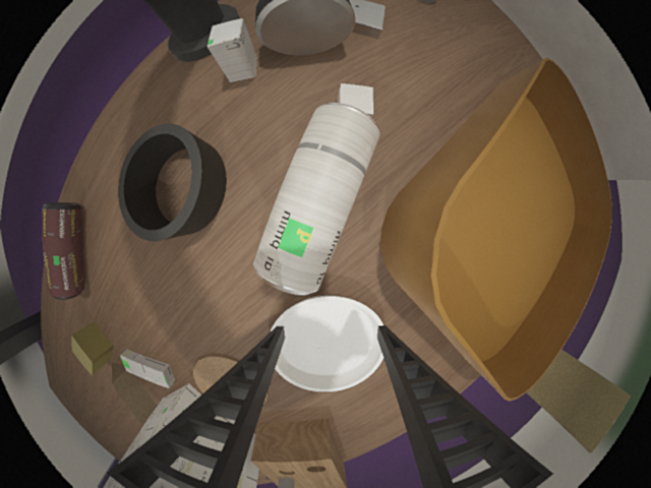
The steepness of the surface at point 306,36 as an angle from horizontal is 90 degrees.
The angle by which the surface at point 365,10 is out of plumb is 90 degrees.
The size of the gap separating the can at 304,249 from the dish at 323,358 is 11 millimeters.
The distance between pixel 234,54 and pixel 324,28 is 79 millimeters.
